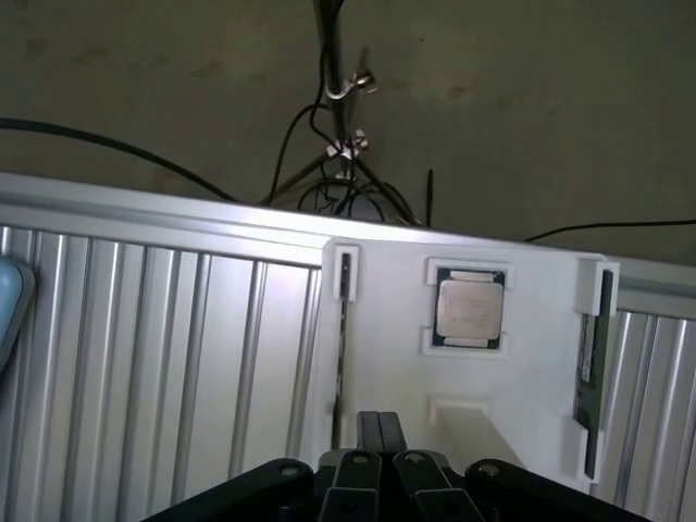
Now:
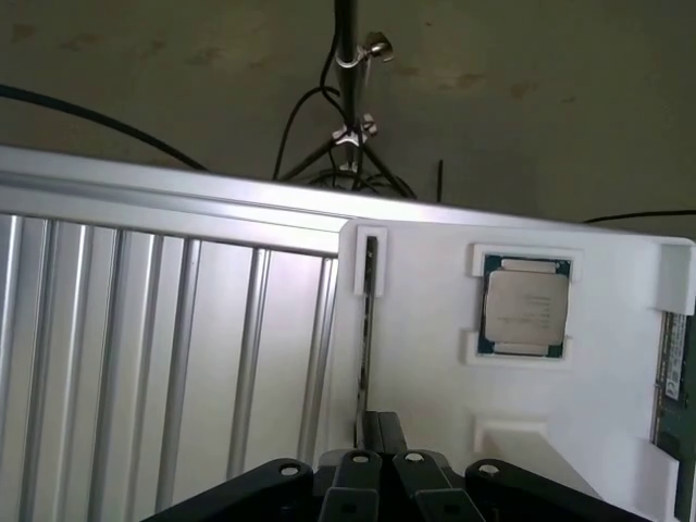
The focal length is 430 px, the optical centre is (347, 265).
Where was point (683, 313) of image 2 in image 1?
[592, 314]
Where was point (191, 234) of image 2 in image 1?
[203, 250]
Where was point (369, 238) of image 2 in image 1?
[344, 255]
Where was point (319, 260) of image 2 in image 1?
[306, 271]
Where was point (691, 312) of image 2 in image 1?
[596, 313]
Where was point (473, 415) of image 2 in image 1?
[429, 396]
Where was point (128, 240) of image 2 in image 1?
[153, 255]
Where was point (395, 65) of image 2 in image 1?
[387, 82]
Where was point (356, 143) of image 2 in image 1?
[348, 156]
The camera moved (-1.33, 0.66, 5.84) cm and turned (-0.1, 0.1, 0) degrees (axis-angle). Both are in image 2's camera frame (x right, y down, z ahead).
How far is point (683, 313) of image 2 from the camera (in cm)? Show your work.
Same point in image 1: (592, 314)
Lens distortion: small
With the camera's turn undone = (592, 314) rotated by (0.1, -0.1, 0) degrees = (591, 313)
Disparity in x = 591 - 683 = -92 px
Pixels from centre = 591 - 347 = 244 px
Depth = (focal length * move right - pixels from centre * move ahead) / disparity = (430 * (-1.33) - 244 * 5.84) / (-92) = (-571.9 - 1424.96) / (-92) = -1996.86 / (-92) = 21.7 cm
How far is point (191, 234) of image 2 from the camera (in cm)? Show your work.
Same point in image 1: (203, 250)
Lens distortion: small
With the camera's turn undone = (203, 250) rotated by (0.1, -0.1, 0) degrees = (202, 249)
Disparity in y = 249 - 234 = 15 px
Pixels from centre = 249 - 265 = -16 px
Depth = (focal length * move down - pixels from centre * move ahead) / disparity = (430 * 0.66 - (-16) * 5.84) / 15 = (283.8 - (-93.44)) / 15 = 377.24 / 15 = 25.1 cm
